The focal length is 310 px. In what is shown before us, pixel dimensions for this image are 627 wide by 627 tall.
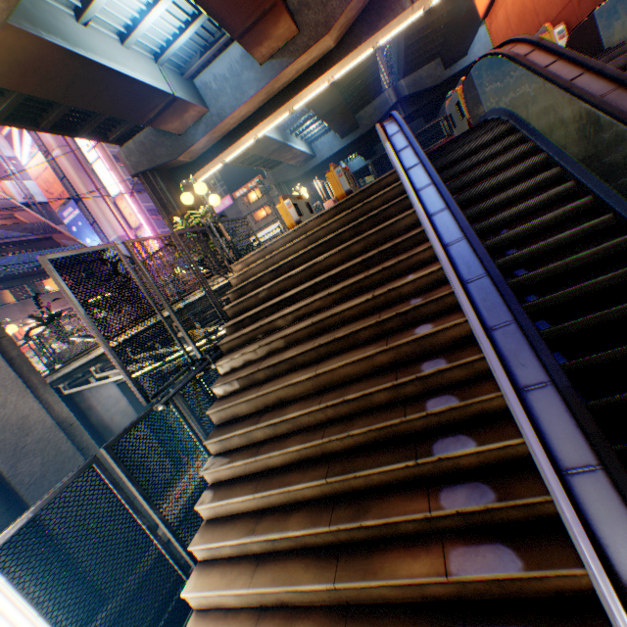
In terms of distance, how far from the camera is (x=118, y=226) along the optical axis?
30.4 meters

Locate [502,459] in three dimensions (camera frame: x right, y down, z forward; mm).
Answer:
(1691, 1313, 2811)

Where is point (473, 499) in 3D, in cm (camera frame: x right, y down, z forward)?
(136, 157, 265)

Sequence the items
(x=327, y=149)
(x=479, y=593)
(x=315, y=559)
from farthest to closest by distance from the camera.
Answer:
(x=327, y=149), (x=315, y=559), (x=479, y=593)

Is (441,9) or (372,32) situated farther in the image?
(441,9)

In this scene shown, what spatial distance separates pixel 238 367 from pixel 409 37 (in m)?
30.1

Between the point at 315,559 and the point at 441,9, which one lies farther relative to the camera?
the point at 441,9

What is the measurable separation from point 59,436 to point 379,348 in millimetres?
10041

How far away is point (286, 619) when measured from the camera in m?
3.06

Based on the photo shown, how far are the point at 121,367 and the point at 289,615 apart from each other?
3.49 meters

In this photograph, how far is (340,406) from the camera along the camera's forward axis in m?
3.86

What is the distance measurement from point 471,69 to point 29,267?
27519 mm

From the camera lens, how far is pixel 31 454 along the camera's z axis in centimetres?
830

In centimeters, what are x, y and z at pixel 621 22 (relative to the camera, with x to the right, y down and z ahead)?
(488, -462, 496)

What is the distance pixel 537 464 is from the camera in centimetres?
228

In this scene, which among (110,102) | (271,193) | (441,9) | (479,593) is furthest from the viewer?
(271,193)

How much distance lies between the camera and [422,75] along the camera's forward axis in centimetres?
3056

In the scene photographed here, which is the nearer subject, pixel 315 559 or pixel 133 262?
pixel 315 559

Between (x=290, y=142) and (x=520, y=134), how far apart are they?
2636cm

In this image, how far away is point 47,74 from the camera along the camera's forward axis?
30.9 ft

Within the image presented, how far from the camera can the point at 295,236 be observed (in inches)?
259

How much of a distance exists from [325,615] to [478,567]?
1524 mm

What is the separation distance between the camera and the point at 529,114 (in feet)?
15.1
